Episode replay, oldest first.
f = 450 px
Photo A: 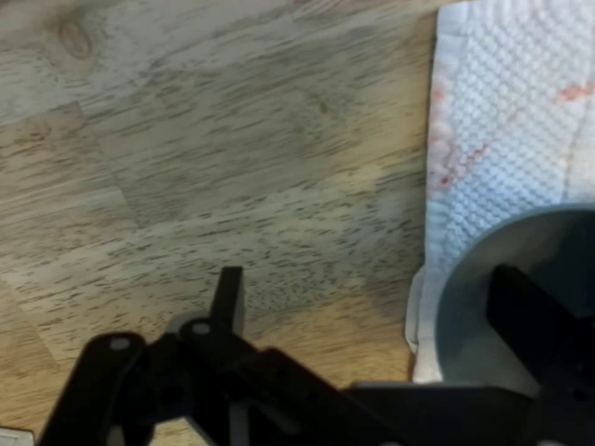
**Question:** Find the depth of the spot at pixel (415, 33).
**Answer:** 182 mm.

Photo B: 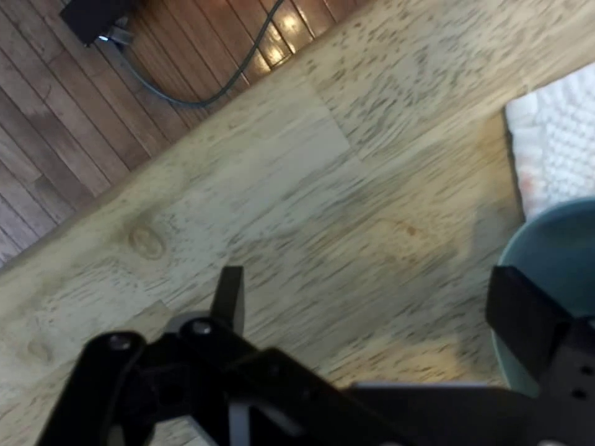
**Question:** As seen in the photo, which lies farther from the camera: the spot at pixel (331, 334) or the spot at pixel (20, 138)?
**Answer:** The spot at pixel (20, 138) is deeper.

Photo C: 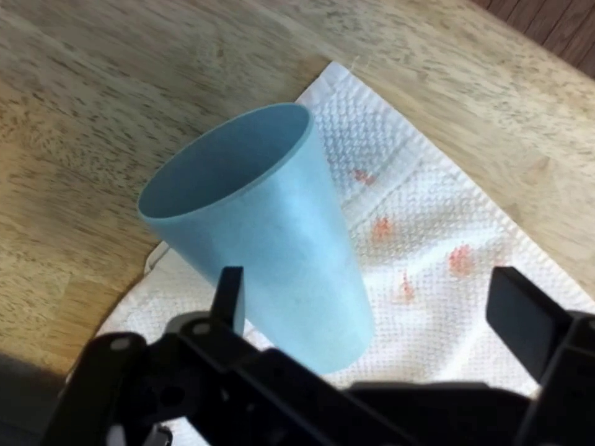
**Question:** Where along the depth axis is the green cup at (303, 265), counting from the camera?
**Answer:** Estimated at 183 mm.

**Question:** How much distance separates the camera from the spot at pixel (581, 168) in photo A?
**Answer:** Close to 200 mm.

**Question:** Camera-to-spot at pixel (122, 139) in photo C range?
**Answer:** Close to 243 mm.

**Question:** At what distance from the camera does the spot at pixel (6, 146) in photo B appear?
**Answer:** It's roughly 1103 mm from the lens.

